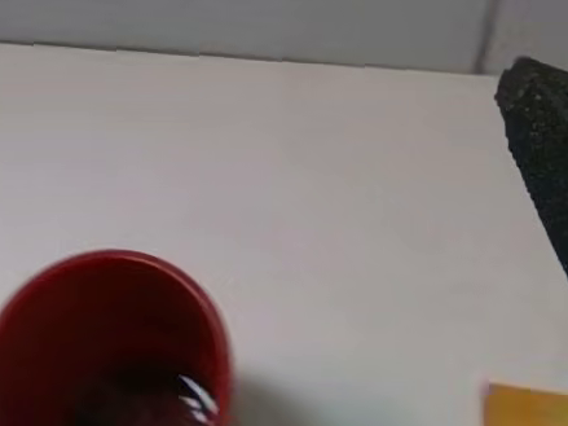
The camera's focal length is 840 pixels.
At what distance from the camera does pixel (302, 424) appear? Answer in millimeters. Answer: That's 351 millimeters.
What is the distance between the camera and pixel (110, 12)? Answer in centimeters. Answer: Somewhere near 42.1 centimeters.
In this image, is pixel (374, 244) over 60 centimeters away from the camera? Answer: no
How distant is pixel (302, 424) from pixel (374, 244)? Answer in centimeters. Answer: Somewhere around 8.6 centimeters.
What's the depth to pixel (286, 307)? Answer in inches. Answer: It's about 14.8 inches away.
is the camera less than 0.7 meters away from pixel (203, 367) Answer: yes
